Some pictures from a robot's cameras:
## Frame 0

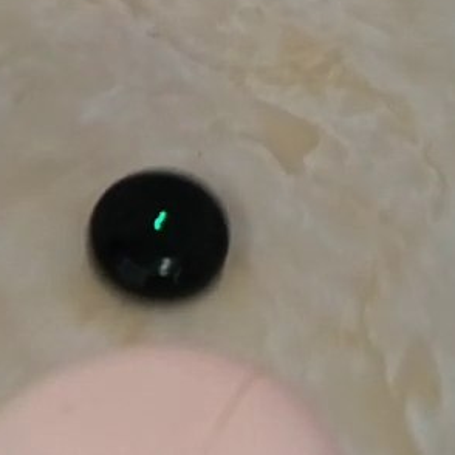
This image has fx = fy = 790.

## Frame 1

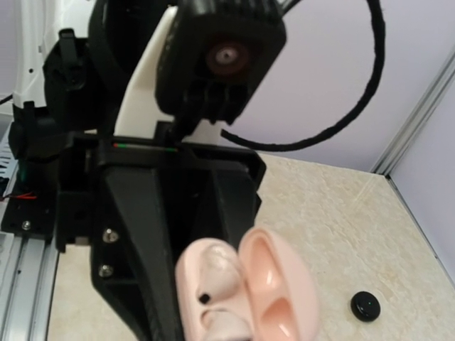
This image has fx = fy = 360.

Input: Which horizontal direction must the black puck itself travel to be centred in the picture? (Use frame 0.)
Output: Right
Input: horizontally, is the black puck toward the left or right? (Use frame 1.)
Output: Right
